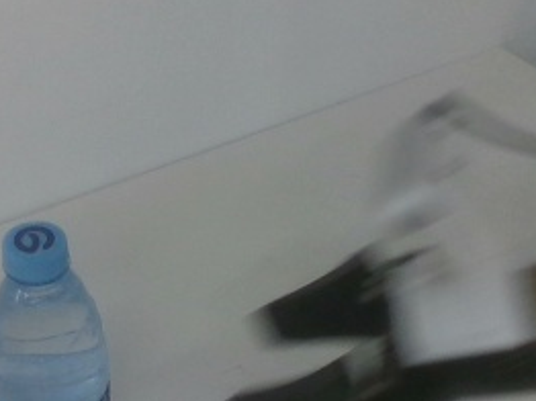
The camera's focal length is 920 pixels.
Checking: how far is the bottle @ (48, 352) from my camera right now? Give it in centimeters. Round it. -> ~47 cm
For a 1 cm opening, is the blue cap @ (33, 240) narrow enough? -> nope
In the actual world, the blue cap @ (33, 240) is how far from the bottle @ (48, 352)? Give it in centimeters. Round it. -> ~6 cm
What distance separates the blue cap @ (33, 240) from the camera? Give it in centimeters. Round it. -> ~46 cm
